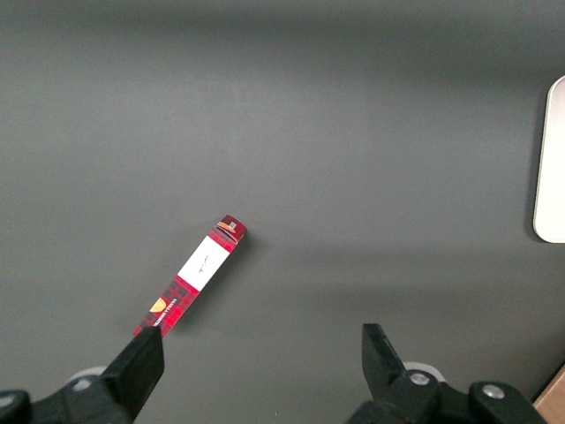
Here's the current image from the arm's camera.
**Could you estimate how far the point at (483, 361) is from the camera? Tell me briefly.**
Somewhere near 59.5 cm.

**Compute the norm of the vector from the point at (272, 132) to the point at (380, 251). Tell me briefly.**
It's about 26.0 cm.

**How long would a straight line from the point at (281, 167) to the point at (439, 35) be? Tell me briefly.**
Approximately 31.0 cm.

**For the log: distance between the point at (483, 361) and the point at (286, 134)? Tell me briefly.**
Straight line: 51.7 cm.

